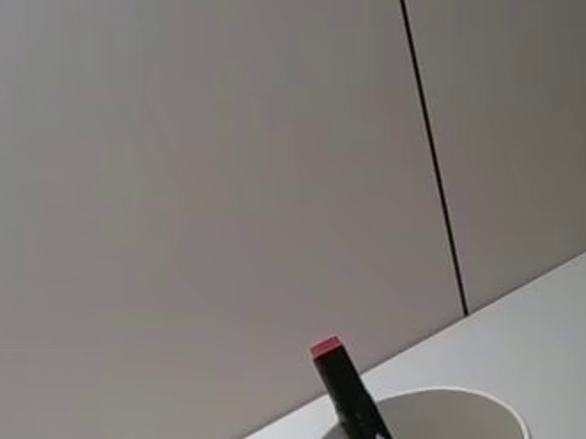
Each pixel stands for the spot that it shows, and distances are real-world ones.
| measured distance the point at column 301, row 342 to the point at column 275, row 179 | 0.125 m. |
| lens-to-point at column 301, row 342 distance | 0.523 m. |
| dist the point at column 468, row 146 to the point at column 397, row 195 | 0.078 m. |
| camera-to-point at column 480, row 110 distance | 0.568 m. |
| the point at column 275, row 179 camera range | 0.494 m. |
